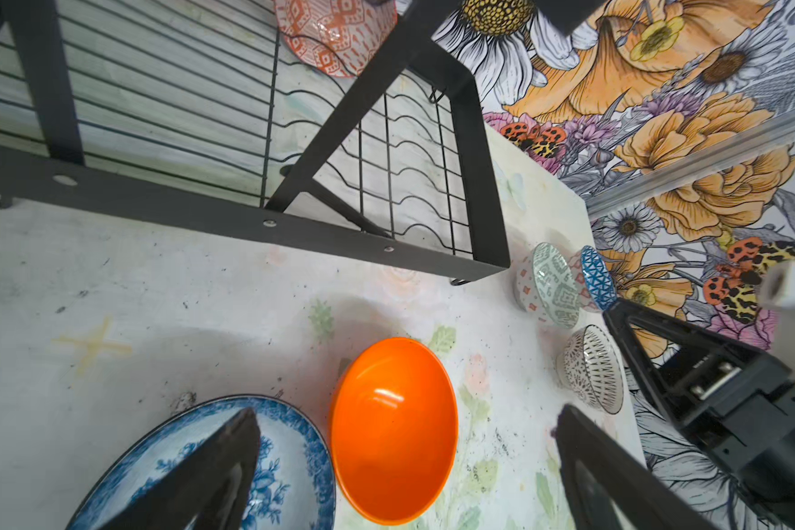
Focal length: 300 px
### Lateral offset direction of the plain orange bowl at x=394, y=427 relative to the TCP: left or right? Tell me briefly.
Easy: left.

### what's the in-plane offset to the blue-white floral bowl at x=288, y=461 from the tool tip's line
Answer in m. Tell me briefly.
0.080 m to the left and 0.115 m down.

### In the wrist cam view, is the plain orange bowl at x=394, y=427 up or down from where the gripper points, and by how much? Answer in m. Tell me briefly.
It's 0.155 m down.

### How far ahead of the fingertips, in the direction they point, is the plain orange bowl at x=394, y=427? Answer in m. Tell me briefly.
0.108 m in the pointing direction.

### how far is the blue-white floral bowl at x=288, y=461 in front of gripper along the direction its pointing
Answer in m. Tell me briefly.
0.058 m in the pointing direction.

